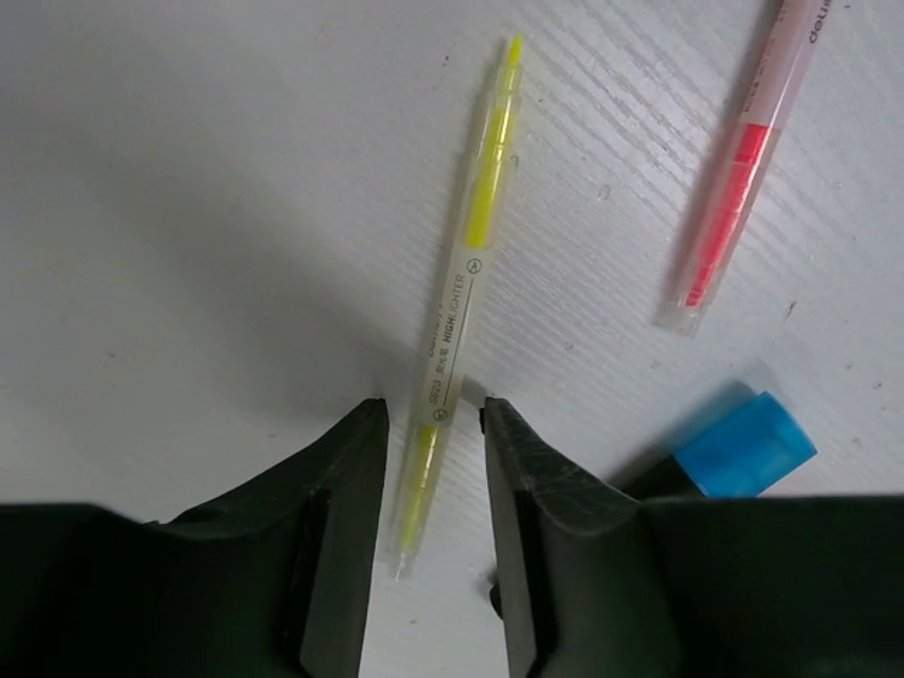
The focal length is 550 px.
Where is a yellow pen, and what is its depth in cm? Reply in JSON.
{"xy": [475, 236], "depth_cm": 13.5}
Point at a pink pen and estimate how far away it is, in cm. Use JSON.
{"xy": [798, 27], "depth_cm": 12.1}
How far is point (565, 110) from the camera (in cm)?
12.7
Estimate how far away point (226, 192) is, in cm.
12.5
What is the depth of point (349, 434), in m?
0.111
